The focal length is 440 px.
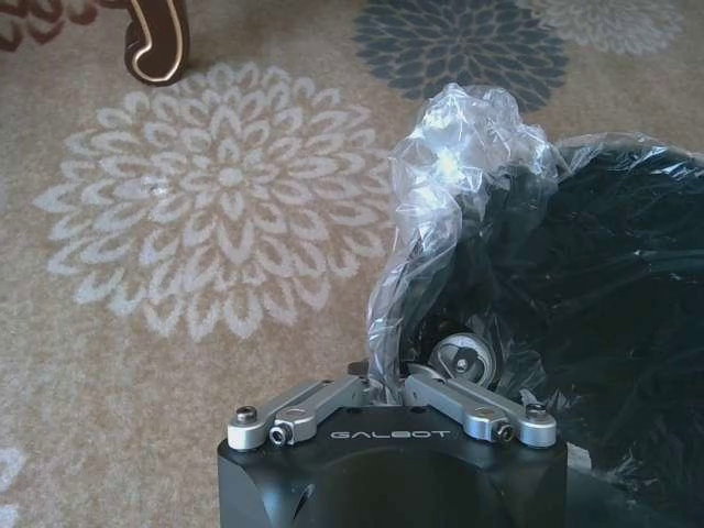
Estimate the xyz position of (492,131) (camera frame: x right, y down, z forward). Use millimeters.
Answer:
(59, -60, 186)

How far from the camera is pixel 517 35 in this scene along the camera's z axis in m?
0.77

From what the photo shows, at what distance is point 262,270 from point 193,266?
79 millimetres

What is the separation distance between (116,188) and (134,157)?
2.08 inches

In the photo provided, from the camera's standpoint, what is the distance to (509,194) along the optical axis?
7.40 inches

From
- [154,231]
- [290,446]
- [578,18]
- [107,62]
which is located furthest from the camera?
[578,18]

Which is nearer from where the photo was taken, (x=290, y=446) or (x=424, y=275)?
(x=290, y=446)

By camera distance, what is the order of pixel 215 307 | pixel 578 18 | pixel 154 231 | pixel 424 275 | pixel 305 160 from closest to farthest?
pixel 424 275 → pixel 215 307 → pixel 154 231 → pixel 305 160 → pixel 578 18

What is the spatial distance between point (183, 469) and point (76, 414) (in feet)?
0.39

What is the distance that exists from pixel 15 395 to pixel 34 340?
56 mm

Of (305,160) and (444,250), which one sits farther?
(305,160)

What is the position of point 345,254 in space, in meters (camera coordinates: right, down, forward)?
(-0.010, -0.019, 0.526)

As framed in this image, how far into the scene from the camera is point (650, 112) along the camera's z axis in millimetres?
702

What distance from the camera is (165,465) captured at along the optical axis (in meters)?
0.40

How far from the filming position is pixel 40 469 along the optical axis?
1.279 feet

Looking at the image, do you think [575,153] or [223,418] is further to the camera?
[223,418]

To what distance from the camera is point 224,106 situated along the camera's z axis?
2.049ft

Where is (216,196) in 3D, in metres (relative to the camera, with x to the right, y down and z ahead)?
(-0.175, -0.093, 0.548)

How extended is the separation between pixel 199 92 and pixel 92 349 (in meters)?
0.39

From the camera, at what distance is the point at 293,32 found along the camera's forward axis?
2.352ft

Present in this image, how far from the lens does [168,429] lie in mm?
415

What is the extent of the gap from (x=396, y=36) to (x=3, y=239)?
646mm

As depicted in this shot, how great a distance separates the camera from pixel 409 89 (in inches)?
26.65
